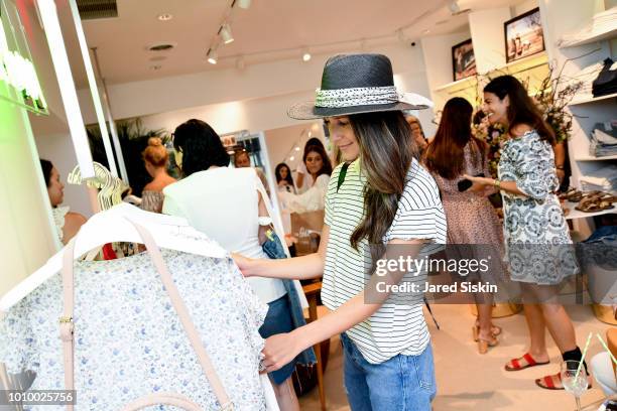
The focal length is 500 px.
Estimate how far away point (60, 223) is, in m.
2.256
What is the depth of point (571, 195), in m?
3.846
